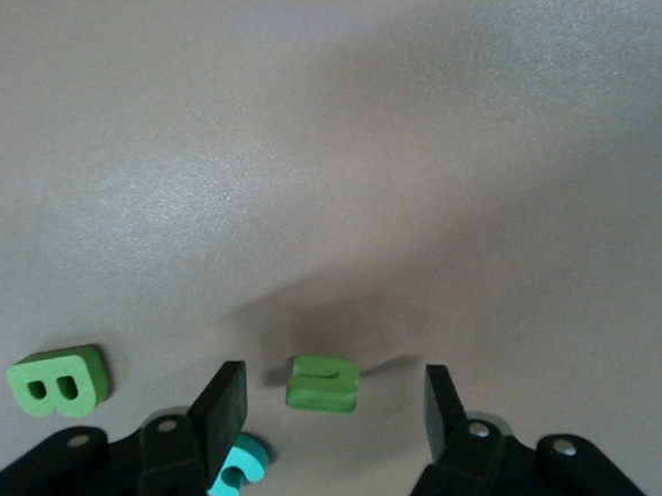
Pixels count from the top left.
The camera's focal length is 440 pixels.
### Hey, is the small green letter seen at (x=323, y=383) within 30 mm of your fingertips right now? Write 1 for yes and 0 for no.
1

